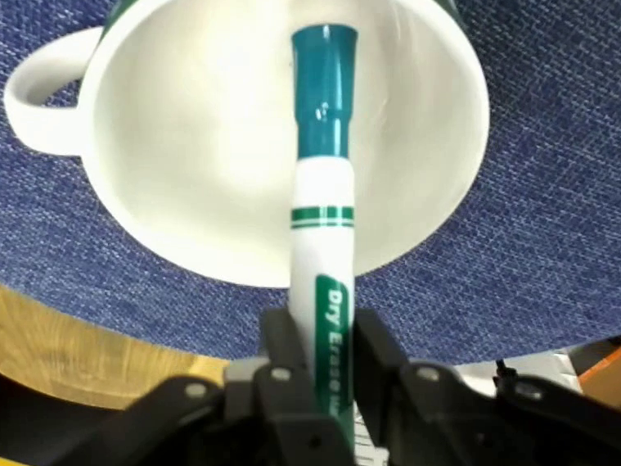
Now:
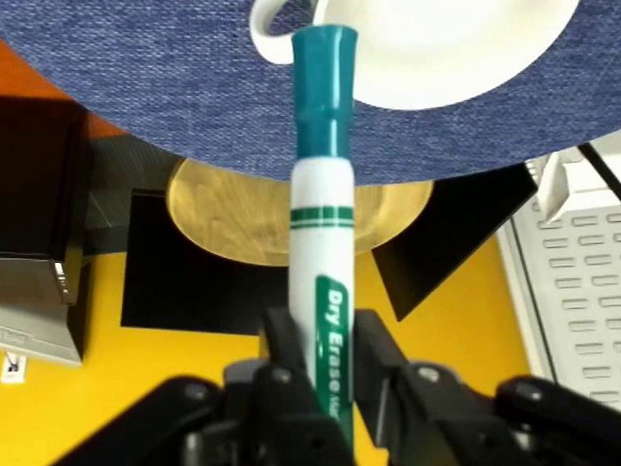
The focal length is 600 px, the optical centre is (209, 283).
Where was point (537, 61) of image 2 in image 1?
[386, 266]
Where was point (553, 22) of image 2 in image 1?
[423, 222]
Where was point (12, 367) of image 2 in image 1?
out of view
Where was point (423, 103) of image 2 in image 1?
[233, 275]
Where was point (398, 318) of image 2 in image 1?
out of view
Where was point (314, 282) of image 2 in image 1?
moved
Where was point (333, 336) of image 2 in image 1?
moved
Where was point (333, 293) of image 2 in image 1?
moved
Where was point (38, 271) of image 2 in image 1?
out of view
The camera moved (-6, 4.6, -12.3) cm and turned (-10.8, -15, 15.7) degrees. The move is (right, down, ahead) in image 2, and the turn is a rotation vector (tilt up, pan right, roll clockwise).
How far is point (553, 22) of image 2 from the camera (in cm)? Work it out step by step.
Match in image 1: (423, 222)
Lens distortion: small
Without the rotation = (423, 222) rotated by (10.8, 15, -15.7) degrees = (591, -5)
Shift in x = 591 − 553 = 38 px
Pixels from centre = 591 − 209 = 382 px
Depth = (focal length × move right − pixels from centre × move ahead) / shift = (600 × (-6) − 382 × (-12.3)) / 38 = (-3600 − (-4698.6)) / 38 = 1098.6 / 38 = 28.9 cm
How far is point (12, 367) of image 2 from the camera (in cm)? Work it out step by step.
Match in image 1: out of view, so can't triangulate
Estimated depth ≈ 173.0 cm
